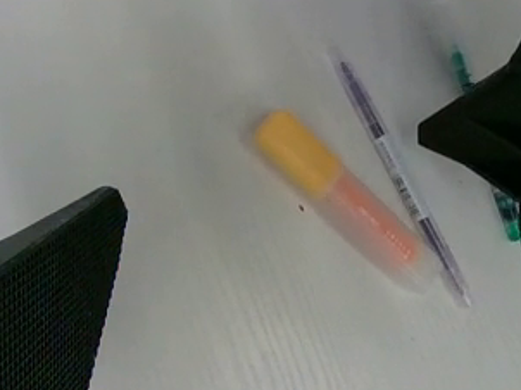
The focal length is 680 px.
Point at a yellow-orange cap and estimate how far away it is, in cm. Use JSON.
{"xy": [292, 147], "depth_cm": 33.1}
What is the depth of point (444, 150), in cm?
32.4
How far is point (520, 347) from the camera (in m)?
0.37
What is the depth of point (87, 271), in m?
0.13
